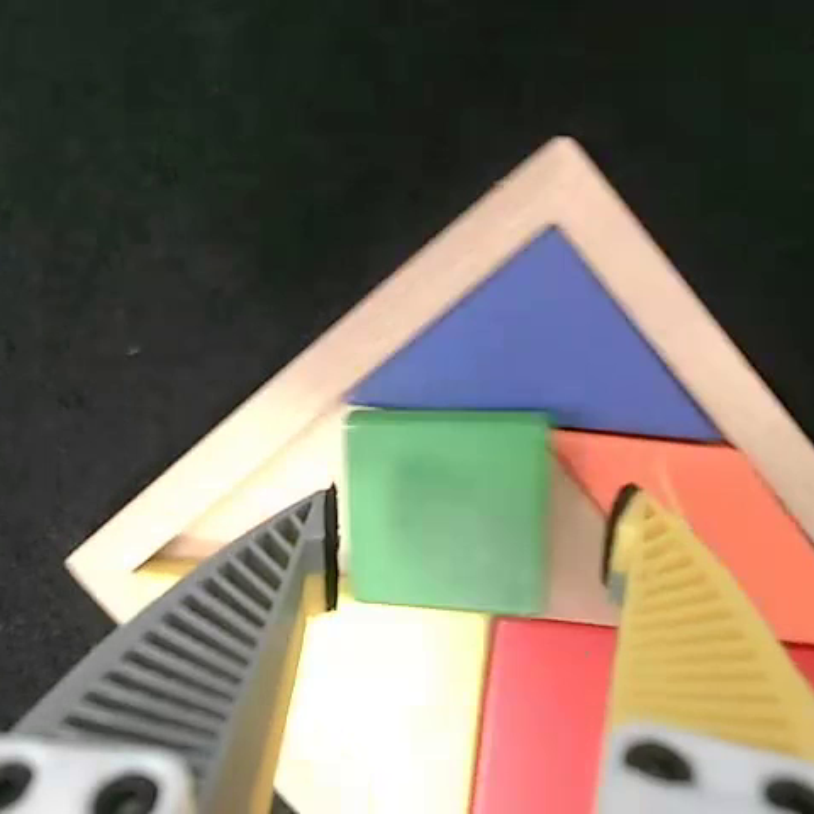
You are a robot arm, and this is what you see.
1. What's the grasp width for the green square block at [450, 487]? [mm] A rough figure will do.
35 millimeters.
